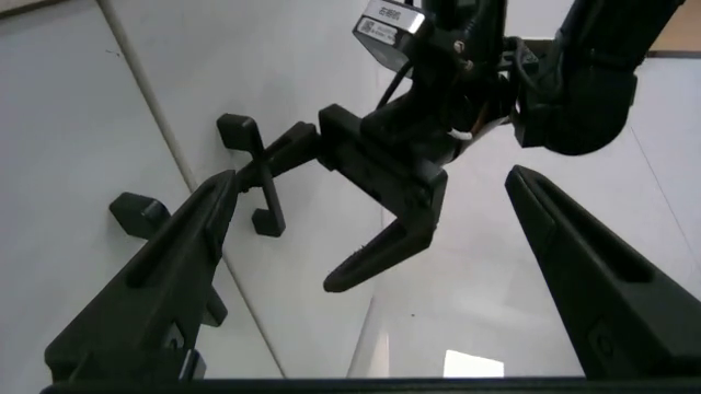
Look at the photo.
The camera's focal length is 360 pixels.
Estimate how far from the lens the surface at [421, 219] is. Give it in centimetres. Answer in JSON.
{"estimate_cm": 21.7}
Estimate how far from the lens the surface at [543, 244] is. Give it in centimetres. Answer in JSON.
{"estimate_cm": 10.4}
Estimate how far from the lens the surface at [371, 158] is. Give it in centimetres. Answer in JSON.
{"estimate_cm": 23.6}
Estimate how far from the lens the surface at [79, 166] is. Give it in centimetres. Answer in JSON.
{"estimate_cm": 16.0}
Estimate how far from the lens the surface at [170, 303] is. Give it in centimetres. Answer in JSON.
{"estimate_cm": 7.8}
Estimate how far from the lens the surface at [99, 340] is. Give it in centimetres. Answer in JSON.
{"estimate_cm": 6.7}
what is distance of the surface at [154, 148] to the camera
Give it in centimetres. Answer in JSON.
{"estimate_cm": 19.8}
